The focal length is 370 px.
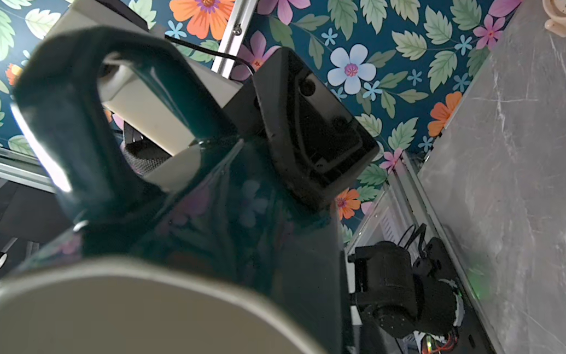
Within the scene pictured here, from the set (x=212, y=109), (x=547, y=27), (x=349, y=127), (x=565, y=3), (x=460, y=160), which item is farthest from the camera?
(x=460, y=160)

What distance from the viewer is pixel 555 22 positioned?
383 millimetres

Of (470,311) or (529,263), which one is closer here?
(529,263)

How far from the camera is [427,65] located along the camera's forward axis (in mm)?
630

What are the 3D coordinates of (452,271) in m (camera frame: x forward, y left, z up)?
(0.492, -0.235, -0.121)

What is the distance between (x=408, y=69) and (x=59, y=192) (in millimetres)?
649

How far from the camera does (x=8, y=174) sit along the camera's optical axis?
28.92 inches

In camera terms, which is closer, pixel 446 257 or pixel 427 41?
pixel 446 257

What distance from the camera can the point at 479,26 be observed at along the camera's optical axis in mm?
585

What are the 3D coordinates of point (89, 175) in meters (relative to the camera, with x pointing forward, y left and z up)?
(0.075, 0.035, 0.001)

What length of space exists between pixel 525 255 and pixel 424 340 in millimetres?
178

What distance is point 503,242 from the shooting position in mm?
427

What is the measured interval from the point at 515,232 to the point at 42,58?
1.567 feet

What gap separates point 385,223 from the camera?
71.0 cm

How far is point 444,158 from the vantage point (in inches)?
22.94

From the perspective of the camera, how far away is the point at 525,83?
1.469 ft

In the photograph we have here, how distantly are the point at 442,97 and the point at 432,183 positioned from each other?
172mm
